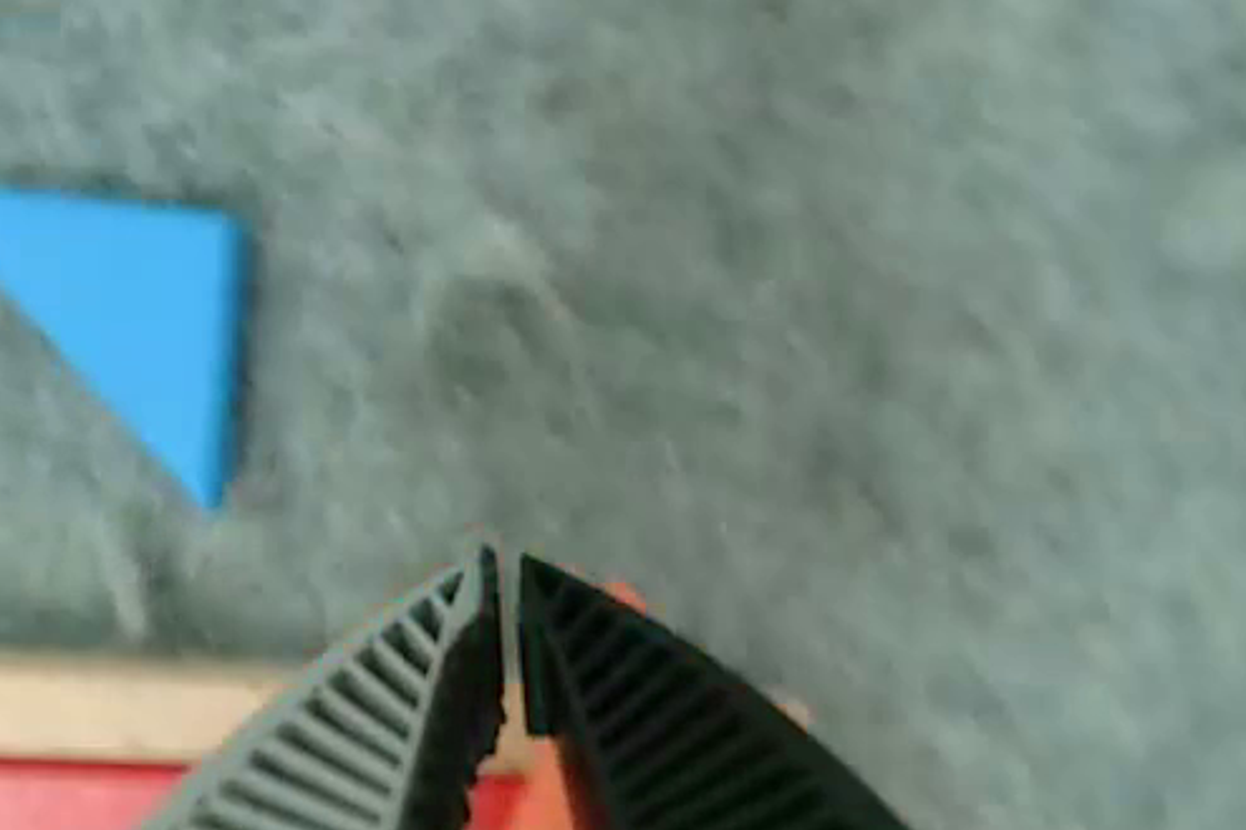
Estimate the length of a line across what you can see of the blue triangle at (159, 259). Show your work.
Physical size ≈ 2.4 cm
Edges: (62, 349), (216, 208)
Size in the image = √((216 - 62)² + (349 - 208)²) = 209 px
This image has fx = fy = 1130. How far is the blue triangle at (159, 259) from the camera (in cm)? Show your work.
Distance = focal length × physical size / size in the image = 1130 × 2.4 / 209 = 13.0 cm
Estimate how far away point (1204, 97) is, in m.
0.174
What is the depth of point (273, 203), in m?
0.143
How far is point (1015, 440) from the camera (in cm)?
16.9
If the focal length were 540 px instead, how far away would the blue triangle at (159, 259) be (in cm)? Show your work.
Distance = focal length × physical size / size in the image = 540 × 2.4 / 209 = 6.2 cm
